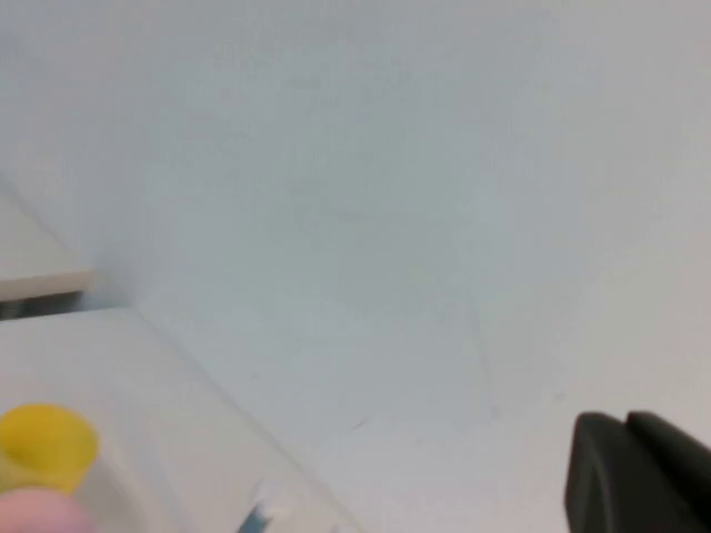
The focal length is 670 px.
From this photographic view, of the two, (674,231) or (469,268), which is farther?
(469,268)

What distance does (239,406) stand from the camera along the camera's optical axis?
0.789 metres

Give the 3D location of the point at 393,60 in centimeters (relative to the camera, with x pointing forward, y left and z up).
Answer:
(63.0, -3.8, 20.5)

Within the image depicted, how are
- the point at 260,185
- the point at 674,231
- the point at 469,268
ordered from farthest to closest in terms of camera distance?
the point at 260,185, the point at 469,268, the point at 674,231

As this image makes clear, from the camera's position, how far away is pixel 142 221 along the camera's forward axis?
82.8 centimetres

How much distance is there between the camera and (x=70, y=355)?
74.5 centimetres

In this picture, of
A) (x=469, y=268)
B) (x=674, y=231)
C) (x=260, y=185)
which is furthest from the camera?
(x=260, y=185)

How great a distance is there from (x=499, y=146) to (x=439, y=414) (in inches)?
10.18

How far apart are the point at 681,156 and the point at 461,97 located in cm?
18.7

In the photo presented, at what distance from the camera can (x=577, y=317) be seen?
57.1cm

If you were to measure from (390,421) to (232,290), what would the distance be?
0.235m

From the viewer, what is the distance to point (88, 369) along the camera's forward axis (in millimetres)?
739

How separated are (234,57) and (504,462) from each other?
1.633ft

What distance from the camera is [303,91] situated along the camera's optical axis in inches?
27.02

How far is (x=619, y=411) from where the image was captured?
562 millimetres

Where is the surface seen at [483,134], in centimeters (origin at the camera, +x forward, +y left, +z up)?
(59.3, -11.5, 12.8)

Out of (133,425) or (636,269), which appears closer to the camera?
(636,269)

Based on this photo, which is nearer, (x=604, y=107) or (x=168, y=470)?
(x=604, y=107)

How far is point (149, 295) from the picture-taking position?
0.838 meters

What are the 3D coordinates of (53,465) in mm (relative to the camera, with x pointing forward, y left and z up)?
(512, 225, -139)

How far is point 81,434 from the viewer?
53.0 cm

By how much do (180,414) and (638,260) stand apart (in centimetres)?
49.4

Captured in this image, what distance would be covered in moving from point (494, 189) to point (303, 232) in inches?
8.34
